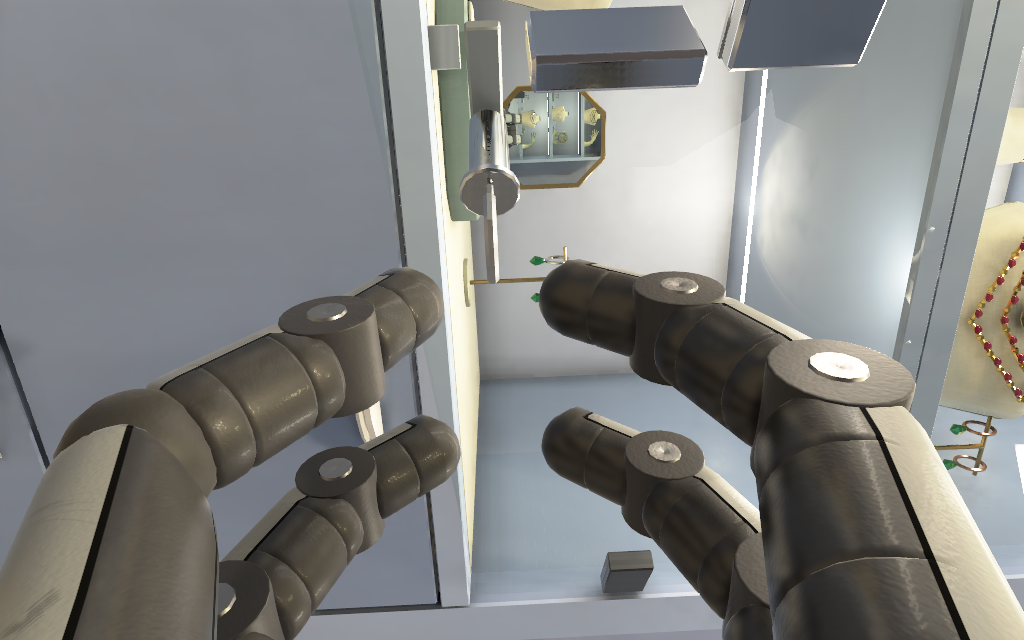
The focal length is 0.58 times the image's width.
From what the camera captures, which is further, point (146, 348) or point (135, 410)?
point (146, 348)

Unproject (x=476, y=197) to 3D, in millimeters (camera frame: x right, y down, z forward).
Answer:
(-10, -34, 167)

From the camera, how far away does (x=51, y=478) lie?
65 mm

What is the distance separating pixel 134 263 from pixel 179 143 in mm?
81

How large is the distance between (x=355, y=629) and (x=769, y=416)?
1.584ft

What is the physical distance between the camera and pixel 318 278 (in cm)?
37.4

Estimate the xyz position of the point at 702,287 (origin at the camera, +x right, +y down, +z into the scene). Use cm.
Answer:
(3.4, -0.6, 10.8)

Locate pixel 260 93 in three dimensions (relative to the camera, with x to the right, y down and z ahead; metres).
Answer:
(-0.140, -0.126, 0.336)

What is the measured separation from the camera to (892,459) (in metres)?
0.062

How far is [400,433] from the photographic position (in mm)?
134

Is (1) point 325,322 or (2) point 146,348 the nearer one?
(1) point 325,322

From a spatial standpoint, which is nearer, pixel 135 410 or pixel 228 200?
pixel 135 410

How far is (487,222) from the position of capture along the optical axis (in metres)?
0.144

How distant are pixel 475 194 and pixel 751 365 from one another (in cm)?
10.1

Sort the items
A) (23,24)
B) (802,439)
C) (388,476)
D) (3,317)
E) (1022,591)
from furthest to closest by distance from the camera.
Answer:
(1022,591) > (3,317) > (23,24) > (388,476) > (802,439)

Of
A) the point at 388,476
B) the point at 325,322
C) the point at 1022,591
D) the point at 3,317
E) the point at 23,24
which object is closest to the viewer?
the point at 325,322

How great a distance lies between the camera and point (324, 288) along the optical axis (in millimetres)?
376

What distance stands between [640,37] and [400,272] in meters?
0.068

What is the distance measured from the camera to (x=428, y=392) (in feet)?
1.325

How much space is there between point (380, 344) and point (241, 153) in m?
0.291

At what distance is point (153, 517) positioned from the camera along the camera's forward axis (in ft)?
0.197

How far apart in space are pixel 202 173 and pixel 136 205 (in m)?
0.045

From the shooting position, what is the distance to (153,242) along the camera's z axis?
1.191 feet
